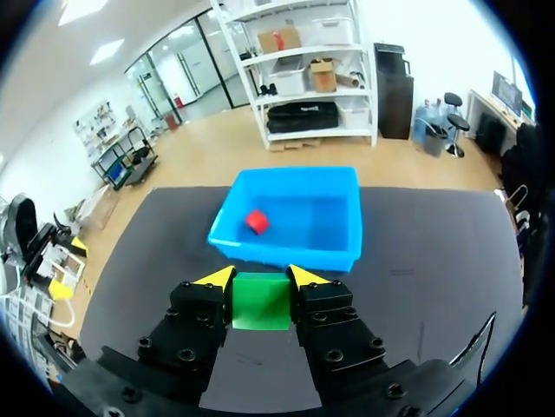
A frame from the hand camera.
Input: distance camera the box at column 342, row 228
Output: 302 mm.
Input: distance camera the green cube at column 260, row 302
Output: 87 mm.
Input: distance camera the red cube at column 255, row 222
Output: 325 mm.
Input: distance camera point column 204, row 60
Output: 2588 mm.
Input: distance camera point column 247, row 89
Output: 1440 mm.
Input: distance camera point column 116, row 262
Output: 391 mm.
